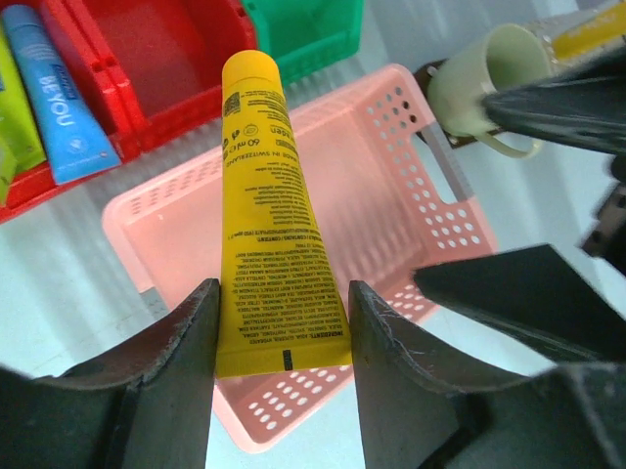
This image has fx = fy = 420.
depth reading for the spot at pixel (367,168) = 18 in
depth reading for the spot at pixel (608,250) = 7 in
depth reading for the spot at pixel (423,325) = 18 in
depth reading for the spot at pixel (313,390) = 13 in
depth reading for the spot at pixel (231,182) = 6 in
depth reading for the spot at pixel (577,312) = 7 in
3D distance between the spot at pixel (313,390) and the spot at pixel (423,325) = 7 in
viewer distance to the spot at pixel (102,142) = 12 in
